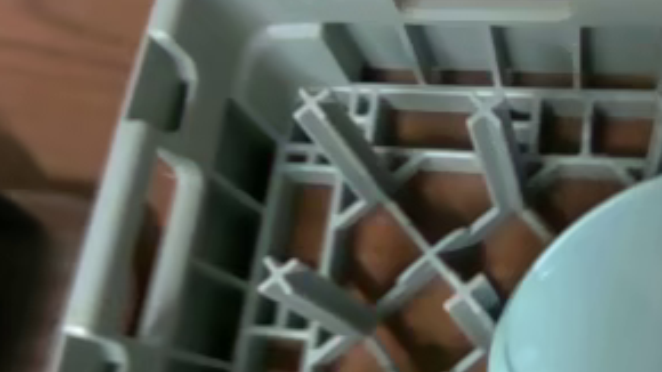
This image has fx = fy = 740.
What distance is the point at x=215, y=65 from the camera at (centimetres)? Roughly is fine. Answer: 27 cm.
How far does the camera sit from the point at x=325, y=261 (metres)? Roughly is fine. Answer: 0.29 m.
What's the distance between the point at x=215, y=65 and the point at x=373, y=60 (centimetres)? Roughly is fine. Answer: 7 cm.
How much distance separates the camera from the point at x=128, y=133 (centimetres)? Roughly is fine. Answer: 24 cm.
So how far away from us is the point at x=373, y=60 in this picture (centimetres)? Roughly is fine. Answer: 31 cm.
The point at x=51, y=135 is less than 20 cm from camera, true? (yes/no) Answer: No.
